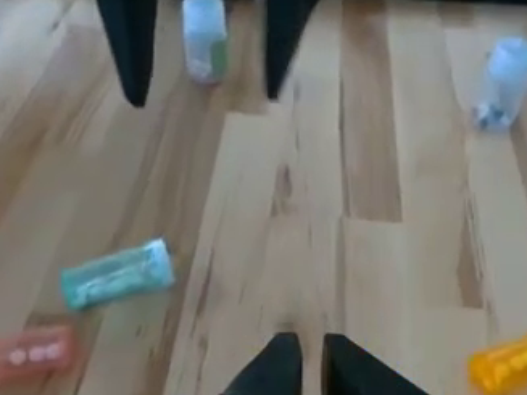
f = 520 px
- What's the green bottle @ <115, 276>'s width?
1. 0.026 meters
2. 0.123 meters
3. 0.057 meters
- 1
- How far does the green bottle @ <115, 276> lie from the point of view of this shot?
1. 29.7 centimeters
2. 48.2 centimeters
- 1
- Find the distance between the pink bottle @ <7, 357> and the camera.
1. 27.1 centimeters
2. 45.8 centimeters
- 1
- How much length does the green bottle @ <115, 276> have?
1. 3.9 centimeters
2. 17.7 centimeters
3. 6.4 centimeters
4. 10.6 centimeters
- 3
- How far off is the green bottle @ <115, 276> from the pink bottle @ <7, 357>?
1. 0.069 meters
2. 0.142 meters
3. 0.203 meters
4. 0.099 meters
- 1
